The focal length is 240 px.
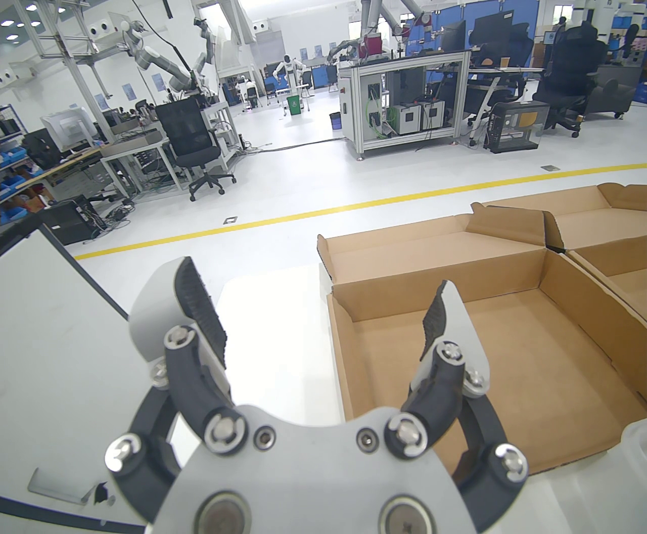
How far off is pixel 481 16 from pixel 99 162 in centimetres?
501.7

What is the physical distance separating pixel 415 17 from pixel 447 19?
20.86 inches

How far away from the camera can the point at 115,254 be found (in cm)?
215.8

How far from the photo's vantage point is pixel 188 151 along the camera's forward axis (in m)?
2.78

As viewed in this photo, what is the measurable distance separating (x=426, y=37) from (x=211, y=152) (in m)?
2.86

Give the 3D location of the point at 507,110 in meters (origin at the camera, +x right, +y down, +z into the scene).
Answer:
(1.941, -1.620, 2.294)

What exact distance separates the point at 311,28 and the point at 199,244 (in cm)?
564.1

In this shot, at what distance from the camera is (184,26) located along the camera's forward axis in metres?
3.35

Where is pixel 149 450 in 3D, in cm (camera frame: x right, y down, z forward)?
(-4.6, 5.0, 6.3)

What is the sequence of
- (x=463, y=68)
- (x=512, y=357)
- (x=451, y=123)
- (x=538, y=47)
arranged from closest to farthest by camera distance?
1. (x=512, y=357)
2. (x=463, y=68)
3. (x=451, y=123)
4. (x=538, y=47)

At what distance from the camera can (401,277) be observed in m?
0.34

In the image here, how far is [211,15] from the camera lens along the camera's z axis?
10.989 ft

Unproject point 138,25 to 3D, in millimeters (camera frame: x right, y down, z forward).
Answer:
(-2127, -2942, 2587)

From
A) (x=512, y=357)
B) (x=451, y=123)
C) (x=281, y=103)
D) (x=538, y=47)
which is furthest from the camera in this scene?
(x=281, y=103)

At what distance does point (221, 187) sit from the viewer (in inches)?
112.16

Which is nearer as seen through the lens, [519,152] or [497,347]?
[497,347]

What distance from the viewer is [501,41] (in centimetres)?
206.8

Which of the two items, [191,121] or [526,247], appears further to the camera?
[191,121]

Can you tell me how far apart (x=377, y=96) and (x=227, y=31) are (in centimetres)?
334.2

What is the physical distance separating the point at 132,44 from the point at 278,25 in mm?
3889

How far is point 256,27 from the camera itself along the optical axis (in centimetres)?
502.9

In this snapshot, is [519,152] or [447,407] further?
[519,152]

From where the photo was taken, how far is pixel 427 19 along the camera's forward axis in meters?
2.36
